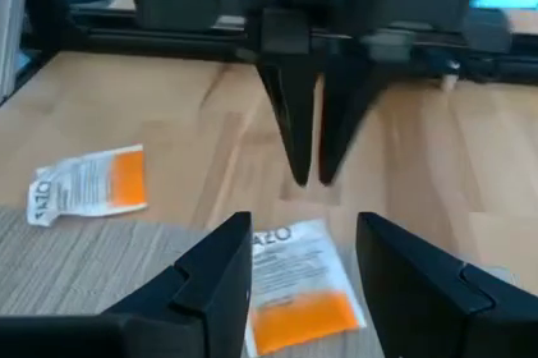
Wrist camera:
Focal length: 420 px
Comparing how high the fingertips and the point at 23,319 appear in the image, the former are higher.
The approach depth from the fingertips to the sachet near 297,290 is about 10.3 cm.
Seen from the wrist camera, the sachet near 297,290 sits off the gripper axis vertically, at 10.2 cm down.
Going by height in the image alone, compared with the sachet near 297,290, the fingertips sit higher.
